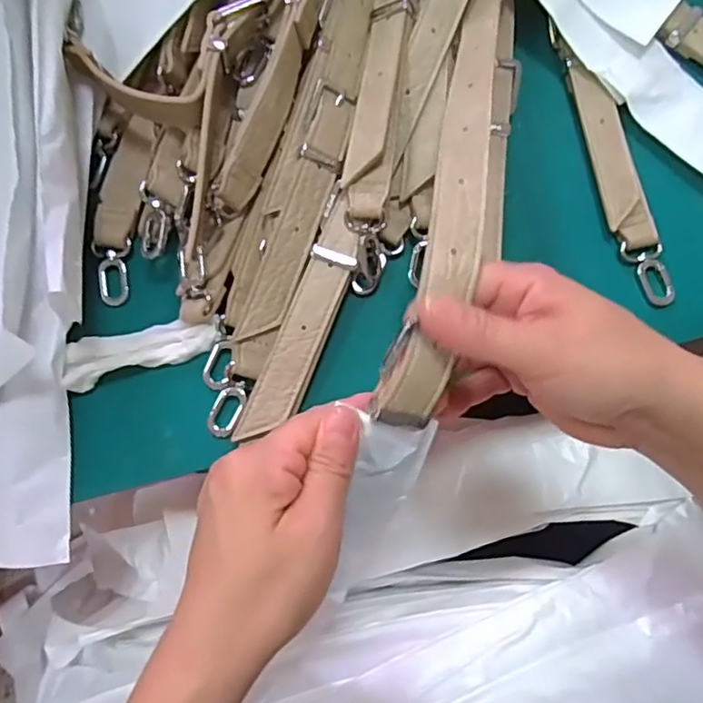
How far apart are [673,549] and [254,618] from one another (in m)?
0.325

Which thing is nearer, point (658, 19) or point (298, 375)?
point (298, 375)

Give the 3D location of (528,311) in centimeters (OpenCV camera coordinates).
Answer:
(7.4, -1.7, 25.3)

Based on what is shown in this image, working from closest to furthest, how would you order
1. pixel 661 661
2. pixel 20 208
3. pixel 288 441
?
pixel 288 441, pixel 20 208, pixel 661 661

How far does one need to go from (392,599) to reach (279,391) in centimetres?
18.2

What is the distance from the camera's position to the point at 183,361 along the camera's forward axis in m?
0.353

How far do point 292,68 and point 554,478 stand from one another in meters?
0.325

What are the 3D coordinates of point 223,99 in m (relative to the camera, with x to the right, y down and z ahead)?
(-0.079, -0.156, 0.375)

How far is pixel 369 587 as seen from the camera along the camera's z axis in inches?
17.26

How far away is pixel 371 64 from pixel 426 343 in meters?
0.207

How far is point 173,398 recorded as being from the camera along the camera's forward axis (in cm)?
35.0

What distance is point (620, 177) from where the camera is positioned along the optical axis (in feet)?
1.234

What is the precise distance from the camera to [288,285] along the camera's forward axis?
35.1 centimetres

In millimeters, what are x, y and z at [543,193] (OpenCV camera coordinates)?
(122, -100, 385)

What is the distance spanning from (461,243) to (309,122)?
0.152 m

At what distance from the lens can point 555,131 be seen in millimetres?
395

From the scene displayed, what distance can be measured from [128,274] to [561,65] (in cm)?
31.2

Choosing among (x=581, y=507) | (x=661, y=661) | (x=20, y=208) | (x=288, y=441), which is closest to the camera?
(x=288, y=441)

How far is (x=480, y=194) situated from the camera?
0.270m

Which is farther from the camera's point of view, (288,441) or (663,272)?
(663,272)

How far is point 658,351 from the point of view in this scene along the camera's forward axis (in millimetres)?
239

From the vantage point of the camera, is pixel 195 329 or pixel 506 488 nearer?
pixel 195 329

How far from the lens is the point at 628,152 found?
0.383 meters
